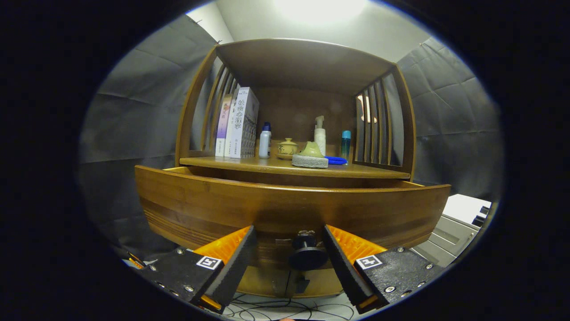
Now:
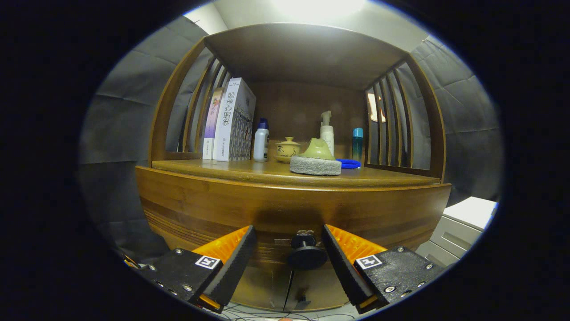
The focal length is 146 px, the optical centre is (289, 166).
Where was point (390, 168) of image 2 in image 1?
[373, 165]
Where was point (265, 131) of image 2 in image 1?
[268, 133]
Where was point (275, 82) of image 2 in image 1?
[276, 88]
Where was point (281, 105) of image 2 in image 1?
[281, 110]
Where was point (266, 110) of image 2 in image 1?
[269, 115]
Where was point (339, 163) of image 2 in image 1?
[326, 159]
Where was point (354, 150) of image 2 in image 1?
[342, 149]
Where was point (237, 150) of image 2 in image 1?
[245, 149]
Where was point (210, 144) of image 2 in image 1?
[222, 143]
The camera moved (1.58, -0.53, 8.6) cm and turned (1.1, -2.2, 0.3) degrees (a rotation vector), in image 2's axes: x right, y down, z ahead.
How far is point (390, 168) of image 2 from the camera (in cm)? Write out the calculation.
Same point in image 1: (373, 165)
Lens distortion: too large to triangulate
Depth ≈ 33.5 cm
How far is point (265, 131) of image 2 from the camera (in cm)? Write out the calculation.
Same point in image 1: (268, 133)
Lens distortion: too large to triangulate
Depth ≈ 38.1 cm
